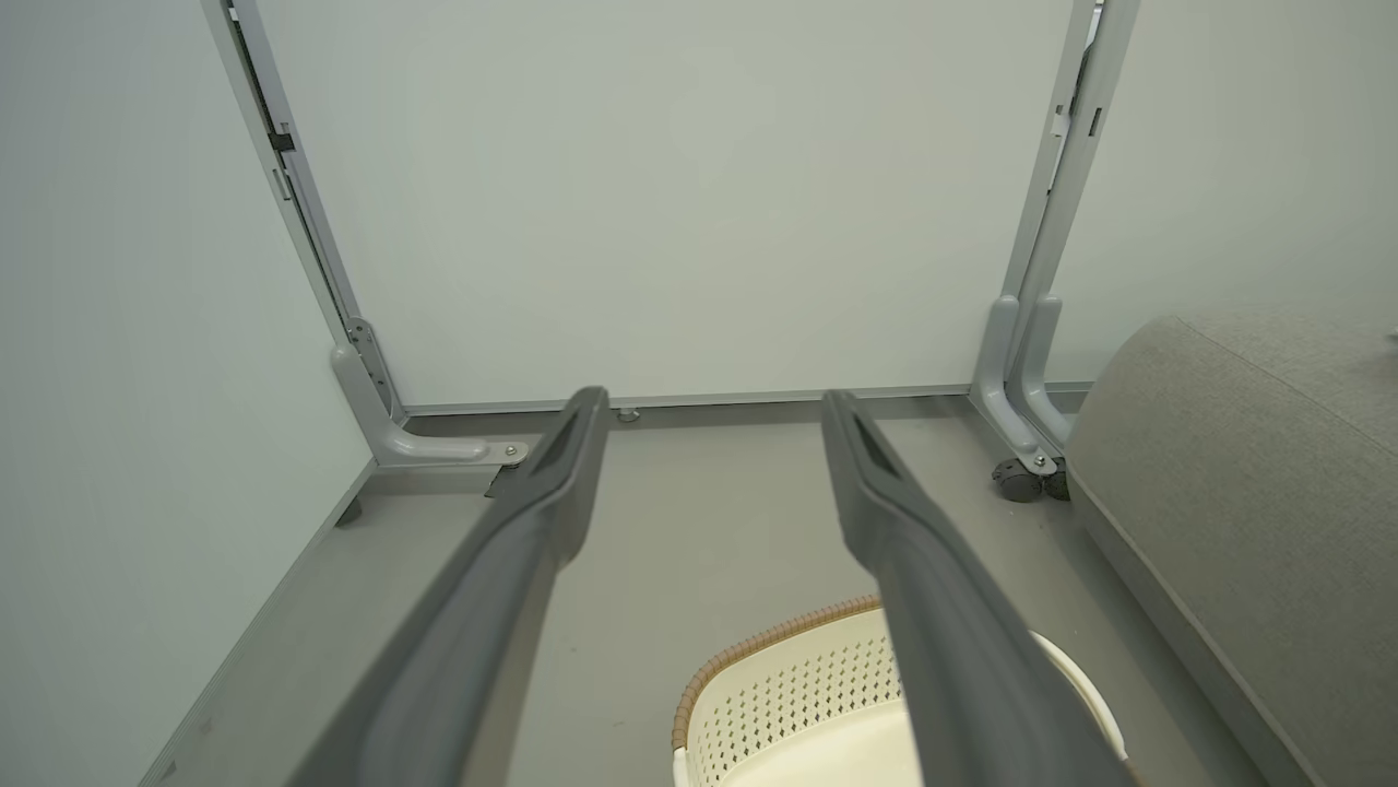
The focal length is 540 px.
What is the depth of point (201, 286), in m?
0.505
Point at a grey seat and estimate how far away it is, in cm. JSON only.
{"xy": [1235, 438], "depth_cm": 45.7}
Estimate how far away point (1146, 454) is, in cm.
55.1
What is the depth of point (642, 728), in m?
0.553
